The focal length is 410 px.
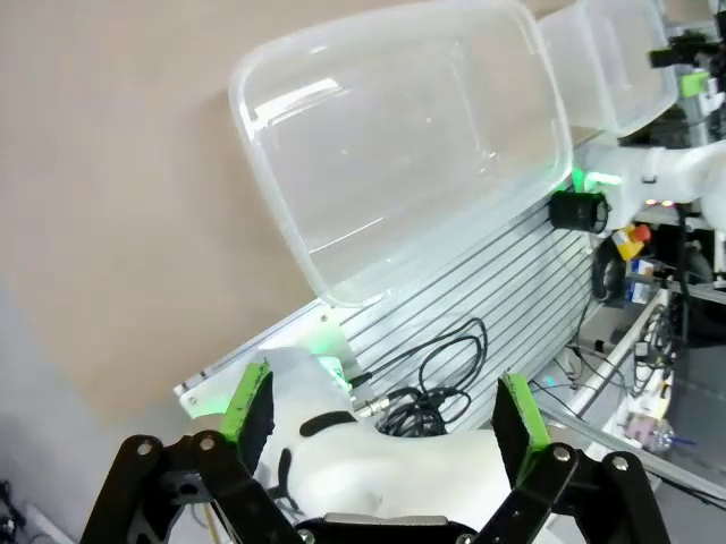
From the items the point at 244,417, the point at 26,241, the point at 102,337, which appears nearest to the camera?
the point at 244,417

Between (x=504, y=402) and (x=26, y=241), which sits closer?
(x=504, y=402)

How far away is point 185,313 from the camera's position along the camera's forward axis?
1.160ft

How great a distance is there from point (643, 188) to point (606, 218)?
10.8 centimetres

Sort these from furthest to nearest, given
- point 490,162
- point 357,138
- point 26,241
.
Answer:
point 490,162 → point 357,138 → point 26,241

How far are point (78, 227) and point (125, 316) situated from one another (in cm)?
9.1

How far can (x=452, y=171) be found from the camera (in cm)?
46.1

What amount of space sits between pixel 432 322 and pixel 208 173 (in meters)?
0.456

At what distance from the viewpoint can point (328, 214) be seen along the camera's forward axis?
1.320 ft

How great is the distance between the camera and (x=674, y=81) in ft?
1.800

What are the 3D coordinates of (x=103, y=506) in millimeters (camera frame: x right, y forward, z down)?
(-61, 72, 53)

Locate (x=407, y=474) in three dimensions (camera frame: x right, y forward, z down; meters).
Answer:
(0.038, 0.323, 0.167)

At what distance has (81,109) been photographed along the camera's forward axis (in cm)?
27.4

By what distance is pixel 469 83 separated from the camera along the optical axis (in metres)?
0.451

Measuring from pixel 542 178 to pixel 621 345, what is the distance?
69.3 centimetres

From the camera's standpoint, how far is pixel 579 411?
0.796 meters

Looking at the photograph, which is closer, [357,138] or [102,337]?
[102,337]

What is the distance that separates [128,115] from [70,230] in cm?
11.2

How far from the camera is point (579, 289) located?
0.882 metres

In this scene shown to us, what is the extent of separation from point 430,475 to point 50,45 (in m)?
0.503

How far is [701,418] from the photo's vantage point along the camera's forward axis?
2.069 m

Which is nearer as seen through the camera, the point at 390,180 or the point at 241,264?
the point at 241,264

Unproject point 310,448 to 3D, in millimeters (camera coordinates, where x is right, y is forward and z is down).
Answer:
(-51, 370, 163)
